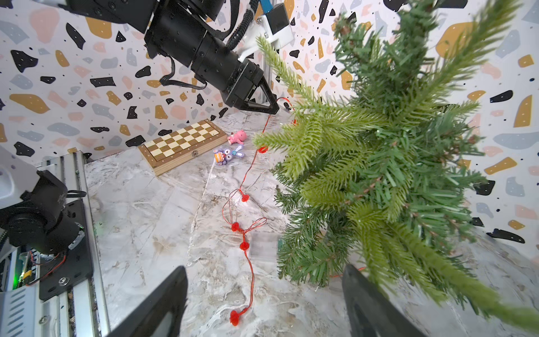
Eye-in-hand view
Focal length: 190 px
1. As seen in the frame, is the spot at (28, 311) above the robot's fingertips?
no
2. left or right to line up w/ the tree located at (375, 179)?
right
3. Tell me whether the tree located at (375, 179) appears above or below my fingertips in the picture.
above
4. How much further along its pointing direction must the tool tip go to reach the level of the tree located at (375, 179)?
68 millimetres
